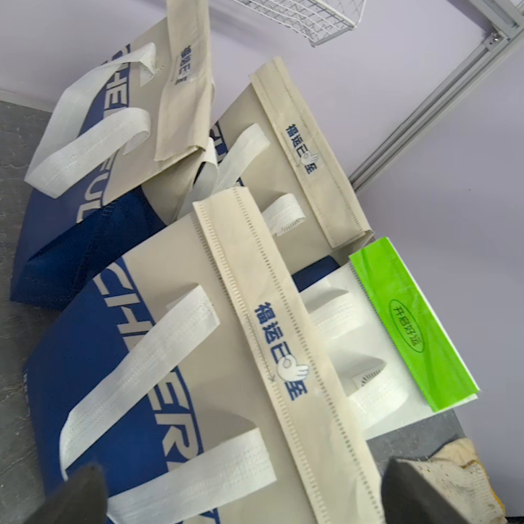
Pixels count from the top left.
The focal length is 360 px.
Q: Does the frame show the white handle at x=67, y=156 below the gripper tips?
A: No.
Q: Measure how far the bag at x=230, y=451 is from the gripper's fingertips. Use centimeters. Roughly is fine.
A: 10 centimeters.
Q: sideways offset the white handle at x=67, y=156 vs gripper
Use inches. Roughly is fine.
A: Left by 5 inches.
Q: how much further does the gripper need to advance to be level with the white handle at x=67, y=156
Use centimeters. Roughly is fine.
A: 22 centimeters.
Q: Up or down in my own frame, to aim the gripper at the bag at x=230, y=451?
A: Down.
